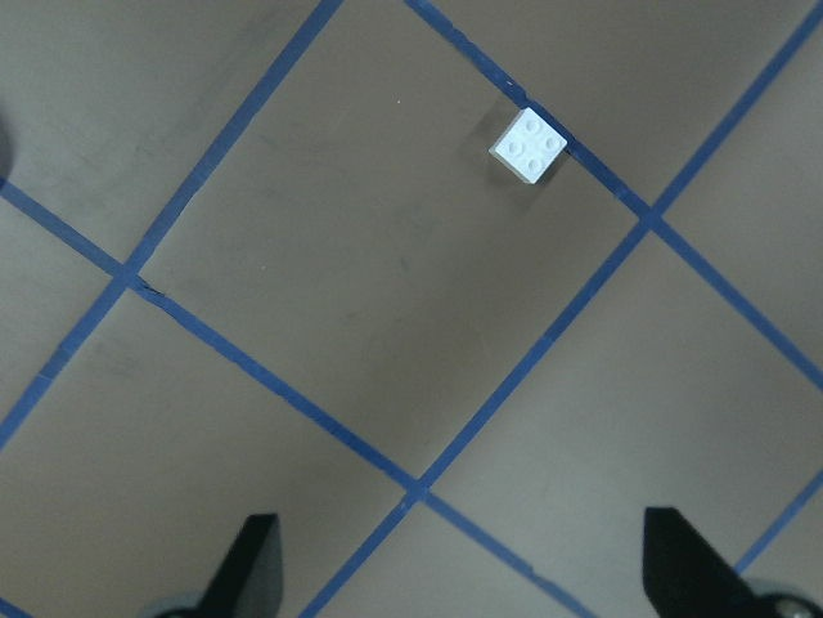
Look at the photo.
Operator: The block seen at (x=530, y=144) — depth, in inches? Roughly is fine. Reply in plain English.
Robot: The block seen at (x=530, y=144) sits 14 in from the camera.
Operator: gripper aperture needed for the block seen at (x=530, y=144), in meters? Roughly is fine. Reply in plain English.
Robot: A gripper closing on the block seen at (x=530, y=144) needs an opening of about 0.03 m.
